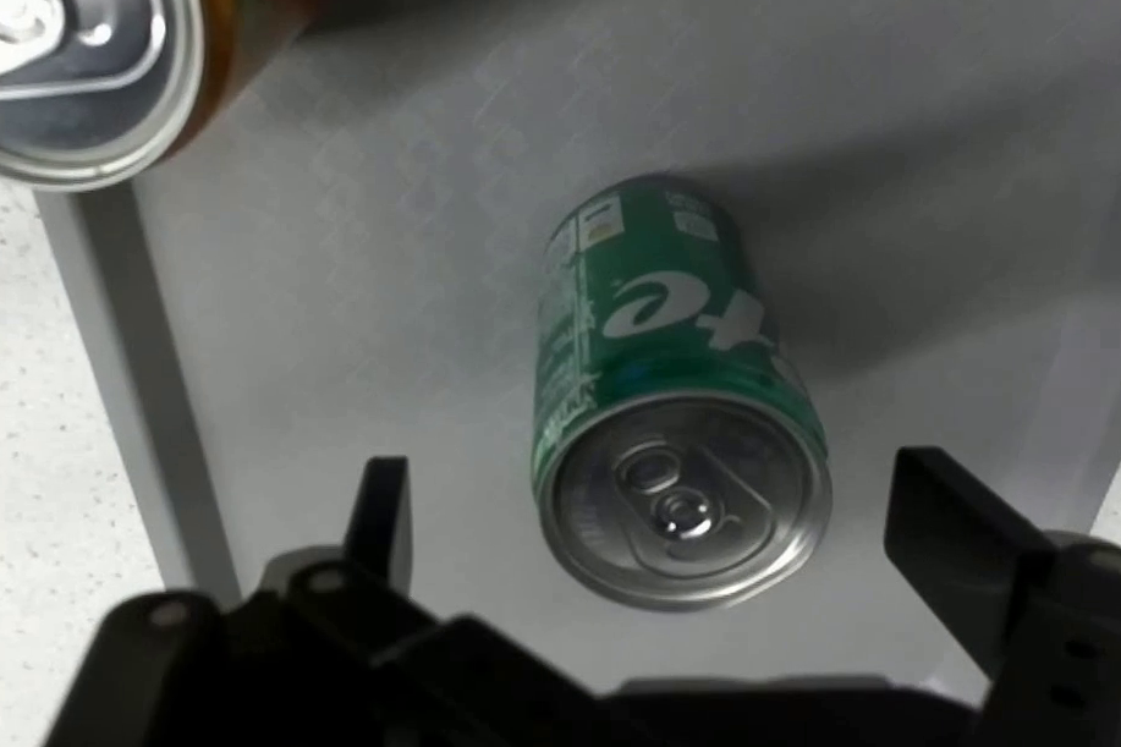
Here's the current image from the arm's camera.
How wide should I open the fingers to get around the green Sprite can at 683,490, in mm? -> 51 millimetres
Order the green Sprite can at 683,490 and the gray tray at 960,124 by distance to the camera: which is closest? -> The green Sprite can
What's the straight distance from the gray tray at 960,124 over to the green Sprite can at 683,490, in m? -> 0.138 metres
